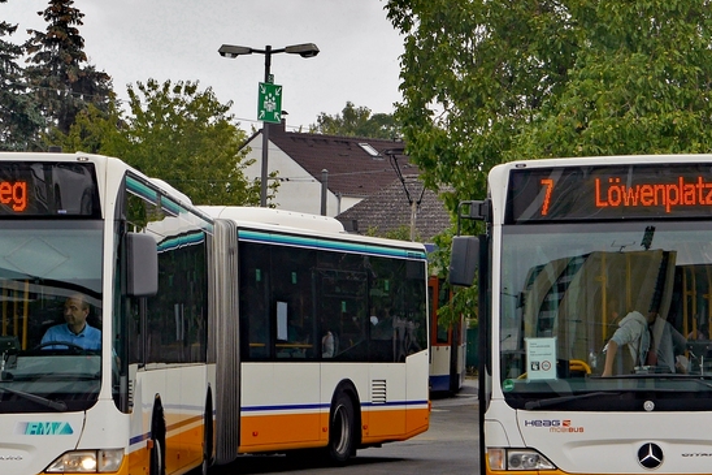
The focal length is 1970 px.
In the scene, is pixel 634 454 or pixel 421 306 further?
pixel 421 306

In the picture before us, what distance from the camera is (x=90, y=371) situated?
13.4 meters

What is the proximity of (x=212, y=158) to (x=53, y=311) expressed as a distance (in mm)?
56960

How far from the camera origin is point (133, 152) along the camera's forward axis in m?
70.7

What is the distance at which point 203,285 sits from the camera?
743 inches

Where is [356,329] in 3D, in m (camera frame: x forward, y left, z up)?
(23.47, -0.01, -1.10)

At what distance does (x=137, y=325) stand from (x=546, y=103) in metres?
21.7

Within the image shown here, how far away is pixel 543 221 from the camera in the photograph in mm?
13961

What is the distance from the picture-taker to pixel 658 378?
44.7 ft

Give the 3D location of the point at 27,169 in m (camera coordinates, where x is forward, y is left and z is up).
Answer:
(13.67, 2.27, 0.47)

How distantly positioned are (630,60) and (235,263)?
42.2 feet

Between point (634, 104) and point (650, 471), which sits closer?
point (650, 471)

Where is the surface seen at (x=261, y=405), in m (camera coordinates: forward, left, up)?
(21.32, 1.02, -1.81)

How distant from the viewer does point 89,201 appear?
13635 mm

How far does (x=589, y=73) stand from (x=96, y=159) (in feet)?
65.0

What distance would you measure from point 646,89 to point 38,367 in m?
19.9

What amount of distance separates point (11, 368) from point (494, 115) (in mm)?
24324

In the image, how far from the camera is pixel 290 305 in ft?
72.2

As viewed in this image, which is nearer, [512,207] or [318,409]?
[512,207]

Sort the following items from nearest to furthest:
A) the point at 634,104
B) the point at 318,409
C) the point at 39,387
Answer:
the point at 39,387 → the point at 318,409 → the point at 634,104

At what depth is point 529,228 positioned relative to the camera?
14.0 m

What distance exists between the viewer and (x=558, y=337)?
45.0ft

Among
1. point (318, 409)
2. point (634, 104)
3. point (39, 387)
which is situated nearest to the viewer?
point (39, 387)
